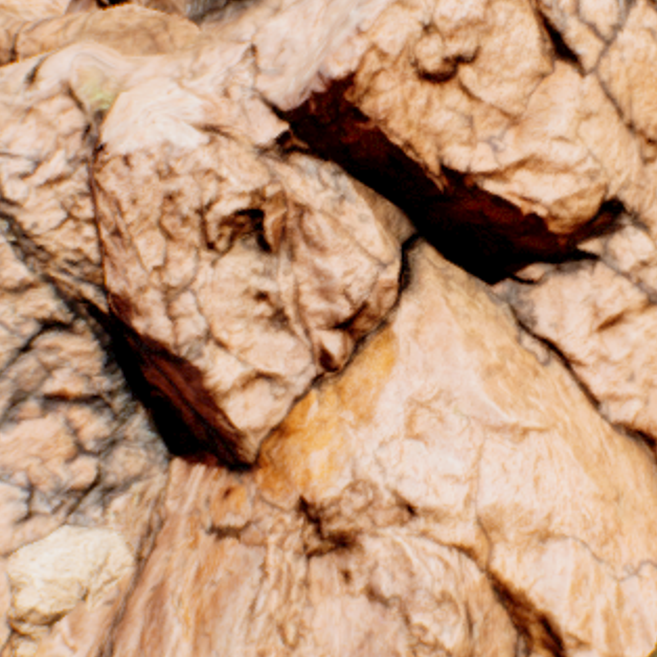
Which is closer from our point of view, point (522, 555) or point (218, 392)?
point (522, 555)

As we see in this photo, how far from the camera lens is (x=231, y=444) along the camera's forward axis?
20533 millimetres

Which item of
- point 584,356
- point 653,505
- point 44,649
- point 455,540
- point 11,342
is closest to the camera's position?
point 455,540

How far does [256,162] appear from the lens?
63.7 ft

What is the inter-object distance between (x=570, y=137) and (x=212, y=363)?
39.1 feet

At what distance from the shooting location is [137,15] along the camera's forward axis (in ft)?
87.1

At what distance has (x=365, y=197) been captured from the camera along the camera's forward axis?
63.1 feet

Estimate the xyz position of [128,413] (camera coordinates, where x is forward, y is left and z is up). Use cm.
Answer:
(2529, 679, -285)

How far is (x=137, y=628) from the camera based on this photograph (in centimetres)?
2002

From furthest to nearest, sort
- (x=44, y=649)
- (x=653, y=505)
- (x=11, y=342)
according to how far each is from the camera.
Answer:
(x=11, y=342), (x=44, y=649), (x=653, y=505)

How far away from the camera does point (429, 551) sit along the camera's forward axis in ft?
52.0

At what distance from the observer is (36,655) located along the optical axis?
2189 centimetres

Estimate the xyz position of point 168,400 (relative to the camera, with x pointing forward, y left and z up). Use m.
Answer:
(24.07, 5.20, -2.32)

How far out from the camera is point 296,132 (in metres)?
19.3

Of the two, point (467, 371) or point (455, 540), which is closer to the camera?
point (455, 540)

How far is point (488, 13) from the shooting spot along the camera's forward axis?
17739mm

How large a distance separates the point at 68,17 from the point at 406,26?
16911mm

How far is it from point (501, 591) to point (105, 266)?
47.6 feet

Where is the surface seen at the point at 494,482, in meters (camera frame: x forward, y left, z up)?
(16.38, -4.17, -3.73)

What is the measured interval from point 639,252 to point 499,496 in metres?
8.48

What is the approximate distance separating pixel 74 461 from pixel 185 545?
229 inches

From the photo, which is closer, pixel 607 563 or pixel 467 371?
pixel 607 563

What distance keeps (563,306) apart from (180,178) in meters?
11.6
